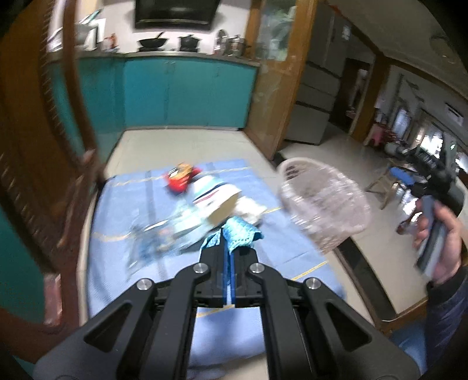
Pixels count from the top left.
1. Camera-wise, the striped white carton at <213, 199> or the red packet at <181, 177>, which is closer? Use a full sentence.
From the camera's viewpoint, the closer of the striped white carton at <213, 199> and the red packet at <181, 177> is the striped white carton.
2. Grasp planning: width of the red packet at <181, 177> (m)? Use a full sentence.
From the image, the width of the red packet at <181, 177> is estimated at 0.074 m.
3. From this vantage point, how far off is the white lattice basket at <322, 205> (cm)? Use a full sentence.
From where the picture was taken, the white lattice basket at <322, 205> is about 51.8 cm away.
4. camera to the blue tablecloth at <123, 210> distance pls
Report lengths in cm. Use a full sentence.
The distance between the lens and the blue tablecloth at <123, 210> is 31.2 cm.
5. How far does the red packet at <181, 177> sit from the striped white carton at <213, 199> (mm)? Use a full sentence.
The real-world distance between the striped white carton at <213, 199> and the red packet at <181, 177> is approximately 108 mm.
